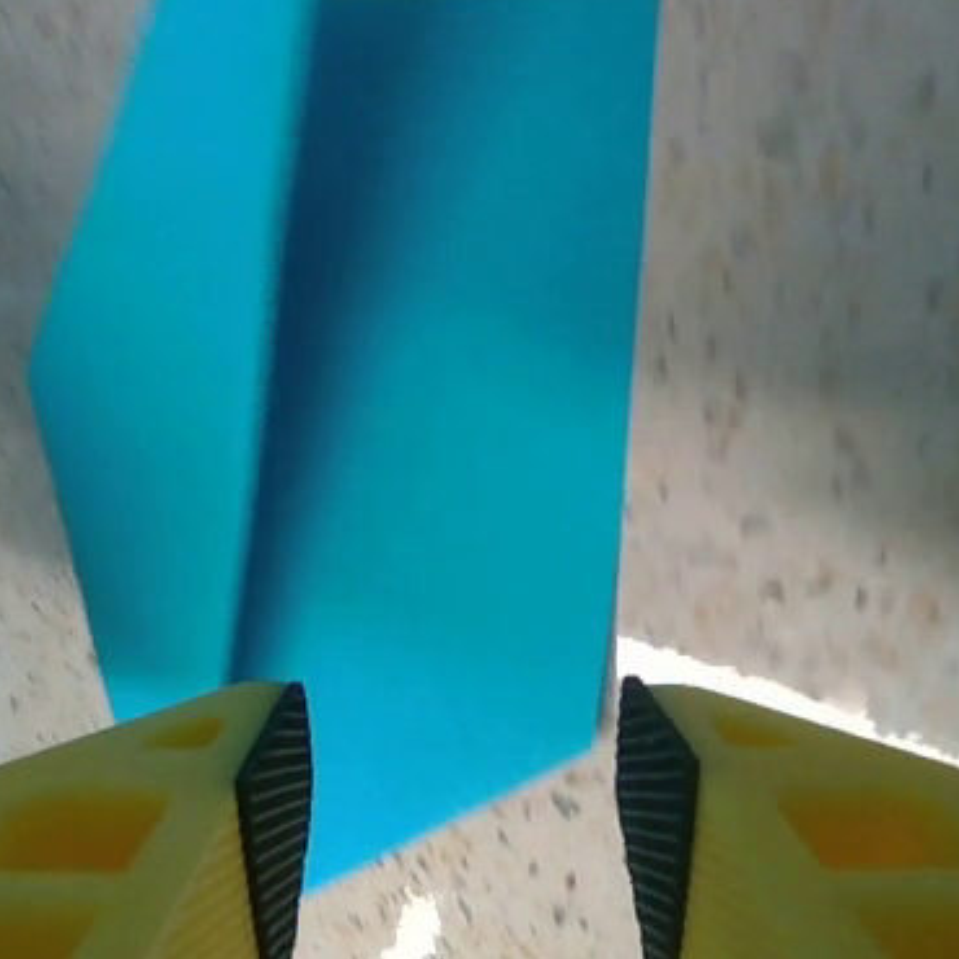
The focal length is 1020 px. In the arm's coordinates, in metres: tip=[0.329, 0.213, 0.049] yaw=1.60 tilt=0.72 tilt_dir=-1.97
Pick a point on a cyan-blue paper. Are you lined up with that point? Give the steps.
Cyan-blue paper: at (333, 351)
Going straight down, the gripper lands at: (677, 585)
Error right in the picture ≈ -0.057 m
Error up in the picture ≈ 0.024 m
Picture right, in the arm's axes = (cos(yaw), sin(yaw)) = (cos(1.60), sin(1.60)) = (-0.029, 1.000)
Picture up, in the arm's axes = (-sin(yaw), cos(yaw)) = (-1.000, -0.029)
Move = error right · picture right + error up · picture up = -0.057 · (-0.029, 1.000) + 0.024 · (-1.000, -0.029) = (-0.022, -0.058) m
New position = tip + move = (0.329, 0.213) + (-0.022, -0.058) = (0.307, 0.155) m
Length of the move = √((-0.022)² + (-0.058)²) = 0.062 m
Lined up (within 0.02 m)? 0.062 ≥ 0.02, so no
